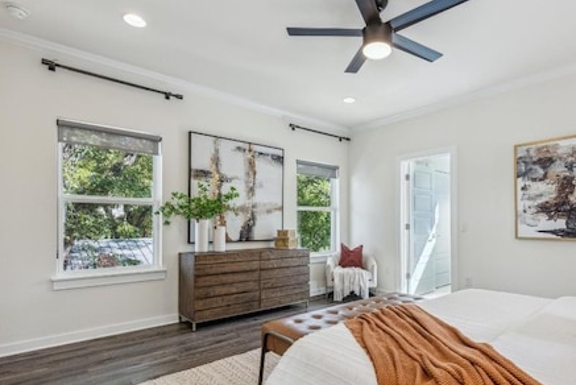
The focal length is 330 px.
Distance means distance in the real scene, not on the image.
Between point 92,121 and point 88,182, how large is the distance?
588 mm

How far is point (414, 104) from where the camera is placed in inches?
175

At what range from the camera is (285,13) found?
2739mm

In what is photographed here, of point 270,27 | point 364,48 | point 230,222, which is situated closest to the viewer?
point 364,48

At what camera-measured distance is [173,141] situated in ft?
13.3

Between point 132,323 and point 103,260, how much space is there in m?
0.71

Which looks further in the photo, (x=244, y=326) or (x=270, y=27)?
(x=244, y=326)

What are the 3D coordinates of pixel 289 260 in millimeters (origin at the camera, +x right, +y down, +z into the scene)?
(48, 903, 4289)

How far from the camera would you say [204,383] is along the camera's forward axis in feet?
7.56

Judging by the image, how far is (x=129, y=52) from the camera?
354 centimetres

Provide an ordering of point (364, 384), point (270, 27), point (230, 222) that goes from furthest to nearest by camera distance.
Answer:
point (230, 222), point (270, 27), point (364, 384)

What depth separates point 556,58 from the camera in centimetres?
304

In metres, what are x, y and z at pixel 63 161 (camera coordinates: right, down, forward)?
(-2.07, -0.26, 3.52)

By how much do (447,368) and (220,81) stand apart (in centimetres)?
380

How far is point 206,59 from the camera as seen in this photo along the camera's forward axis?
3580 millimetres

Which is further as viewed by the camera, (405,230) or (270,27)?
(405,230)

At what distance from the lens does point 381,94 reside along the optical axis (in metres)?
4.14

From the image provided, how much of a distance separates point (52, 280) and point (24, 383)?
3.27ft

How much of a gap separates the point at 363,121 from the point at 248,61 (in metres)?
2.39

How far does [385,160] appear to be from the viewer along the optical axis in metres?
5.07

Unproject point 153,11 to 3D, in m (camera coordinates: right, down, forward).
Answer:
(-0.98, -1.35, 2.87)

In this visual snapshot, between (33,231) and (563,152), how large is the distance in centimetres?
510
